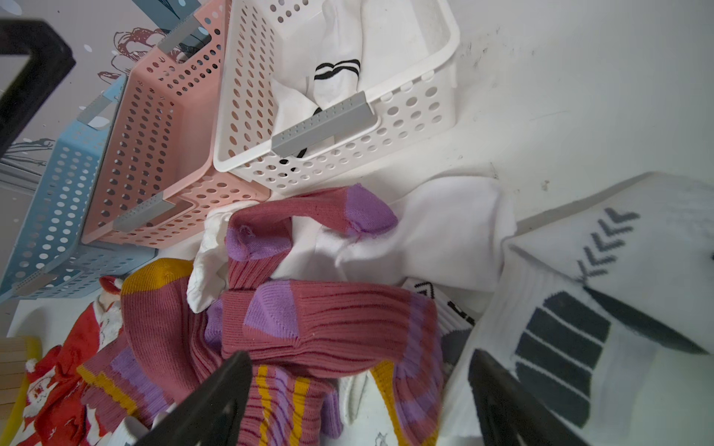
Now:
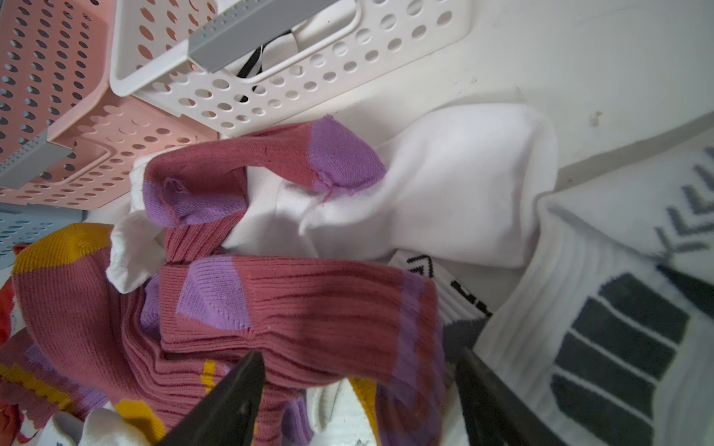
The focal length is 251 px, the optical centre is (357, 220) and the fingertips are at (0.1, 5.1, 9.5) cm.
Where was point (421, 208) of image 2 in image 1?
[424, 248]
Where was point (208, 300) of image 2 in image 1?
[270, 313]
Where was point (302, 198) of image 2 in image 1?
[336, 240]
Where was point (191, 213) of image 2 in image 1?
[255, 251]
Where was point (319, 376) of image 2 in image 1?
[352, 363]
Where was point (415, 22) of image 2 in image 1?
[417, 122]
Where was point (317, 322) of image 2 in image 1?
[351, 325]
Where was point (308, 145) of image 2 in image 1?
[345, 204]
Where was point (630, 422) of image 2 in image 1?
[571, 396]
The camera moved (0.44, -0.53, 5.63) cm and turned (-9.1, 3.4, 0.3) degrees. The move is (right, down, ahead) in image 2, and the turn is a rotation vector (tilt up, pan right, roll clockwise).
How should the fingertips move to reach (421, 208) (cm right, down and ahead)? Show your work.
Same point in image 1: (424, 248)
Lens distortion: small
Corrected for the turn = (424, 248) rotated by (9.1, -3.4, -0.3) degrees = (408, 208)
Parallax in x = 408 − 421 = -13 px
Pixels from centre = 408 − 357 = 51 px
Depth = (focal length × move right − pixels from centre × move ahead) / parallax = (251 × 0.44 − 51 × 5.63) / (-13) = (110.44 − 287.13) / (-13) = -176.69 / (-13) = 13.6 cm
Right of the camera = (x − centre x) × depth / focal length = (421 − 357) × 13.6 / 251 = 3.5 cm
Down from the camera = (y − centre y) × depth / focal length = (208 − 220) × 13.6 / 251 = -0.7 cm
From the fingertips = (right, down, depth) − fingertips = (3.5, -0.7, 13.6) − (0.1, 5.1, 9.5) = (3.4, -5.8, 4.1) cm
Between the fingers? no
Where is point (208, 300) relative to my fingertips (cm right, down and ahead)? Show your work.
Same point in image 1: (270, 313)
Lens distortion: small
Corrected for the turn = (270, 313) rotated by (9.1, -3.4, -0.3) degrees = (258, 272)
Parallax in x = 258 − 208 = 50 px
Pixels from centre = 258 − 357 = -99 px
Depth = (focal length × move right − pixels from centre × move ahead) / parallax = (251 × 0.44 − (-99) × 5.63) / 50 = (110.44 − (-557.37)) / 50 = 667.81 / 50 = 13.4 cm
Right of the camera ≈ -8.1 cm
Down from the camera ≈ 4.0 cm
From the fingertips = (right, down, depth) − fingertips = (-8.1, 4.0, 13.4) − (0.1, 5.1, 9.5) = (-8.2, -1.1, 3.9) cm
Between the fingers? no
